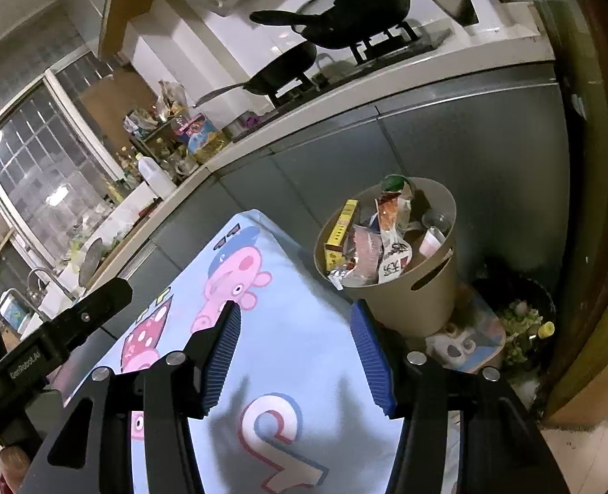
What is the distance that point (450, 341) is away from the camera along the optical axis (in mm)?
371

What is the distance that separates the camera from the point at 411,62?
0.332m

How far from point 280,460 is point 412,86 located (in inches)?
20.84

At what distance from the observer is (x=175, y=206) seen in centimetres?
92.3

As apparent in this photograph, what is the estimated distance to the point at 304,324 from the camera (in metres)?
0.267

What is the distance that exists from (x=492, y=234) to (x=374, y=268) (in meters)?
0.379

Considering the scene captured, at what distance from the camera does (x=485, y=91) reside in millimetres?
291

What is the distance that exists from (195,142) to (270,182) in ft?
1.821

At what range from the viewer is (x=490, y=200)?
1.429 ft

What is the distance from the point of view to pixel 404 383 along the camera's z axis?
0.222ft

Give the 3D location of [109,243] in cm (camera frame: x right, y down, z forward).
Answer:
(-98.7, -1.5, 108.1)

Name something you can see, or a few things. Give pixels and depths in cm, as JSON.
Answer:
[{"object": "round beige plastic trash bin", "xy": [412, 301], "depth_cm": 31.0}]

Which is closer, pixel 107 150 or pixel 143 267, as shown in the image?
pixel 143 267

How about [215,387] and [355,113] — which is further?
[355,113]

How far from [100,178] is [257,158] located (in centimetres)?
120.9

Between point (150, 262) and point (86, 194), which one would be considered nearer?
point (150, 262)

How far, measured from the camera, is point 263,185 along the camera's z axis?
2.931 feet

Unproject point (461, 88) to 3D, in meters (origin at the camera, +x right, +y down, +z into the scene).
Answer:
(0.259, -0.254, 0.316)
